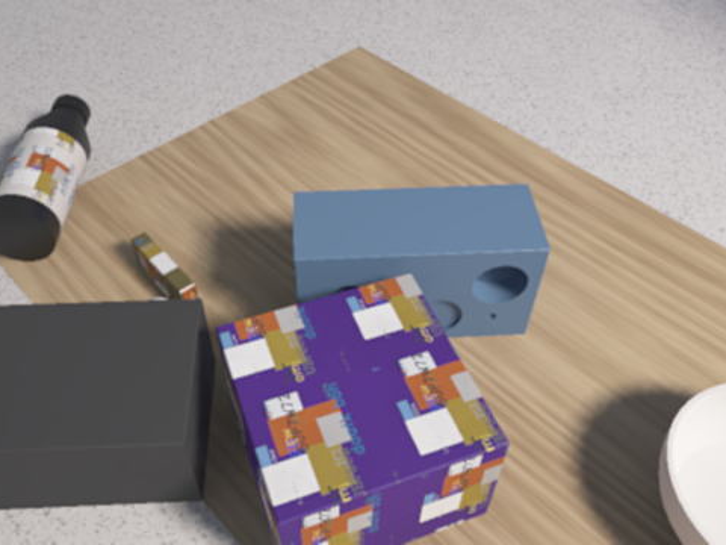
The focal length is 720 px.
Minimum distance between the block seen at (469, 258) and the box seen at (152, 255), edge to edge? 3 in
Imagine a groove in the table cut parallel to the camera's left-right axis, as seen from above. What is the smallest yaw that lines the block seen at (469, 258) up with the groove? 4 degrees
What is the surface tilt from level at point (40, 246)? 90 degrees
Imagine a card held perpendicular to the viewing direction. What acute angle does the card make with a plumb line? 47 degrees
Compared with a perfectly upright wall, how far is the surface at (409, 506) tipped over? 0 degrees
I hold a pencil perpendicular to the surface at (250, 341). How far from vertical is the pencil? 0 degrees
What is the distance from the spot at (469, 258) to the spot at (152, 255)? 8 in
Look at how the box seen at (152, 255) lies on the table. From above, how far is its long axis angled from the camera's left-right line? 48 degrees
